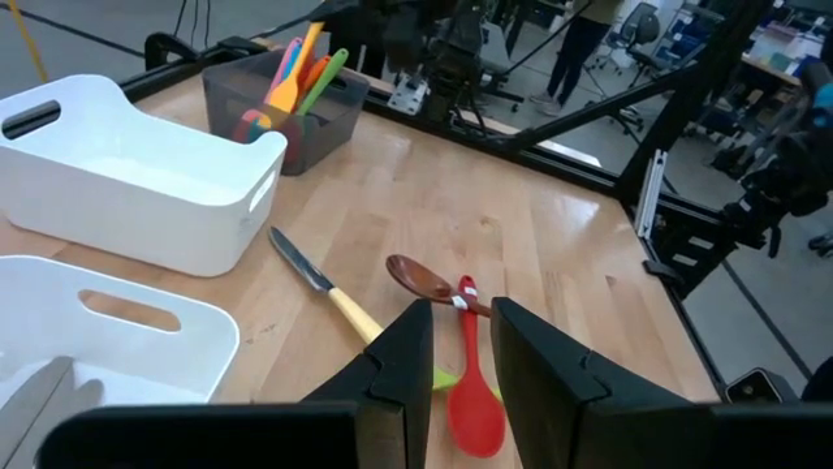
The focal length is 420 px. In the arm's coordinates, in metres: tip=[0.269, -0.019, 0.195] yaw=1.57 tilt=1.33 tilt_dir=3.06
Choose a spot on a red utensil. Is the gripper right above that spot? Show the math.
Red utensil: pixel (475, 409)
Going straight down, the gripper lands: below the picture
Error right in the picture ≈ 0.085 m
Error up in the picture ≈ 0.095 m
Picture right, in the arm's axes = (cos(yaw), sin(yaw)) = (cos(1.57), sin(1.57)) = (0.001, 1.000)
Picture up, in the arm's axes = (-sin(yaw), cos(yaw)) = (-1.000, 0.001)
Move = error right × picture right + error up × picture up = 0.085 × (0.001, 1.000) + 0.095 × (-1.000, 0.001) = (-0.095, 0.085) m
Target = tip + move = (0.269, -0.019) + (-0.095, 0.085) = (0.174, 0.066) m
Distance to move = √((-0.095)² + 0.085²) = 0.127 m
Lined up (within 0.02 m)? 0.127 ≥ 0.02, so no
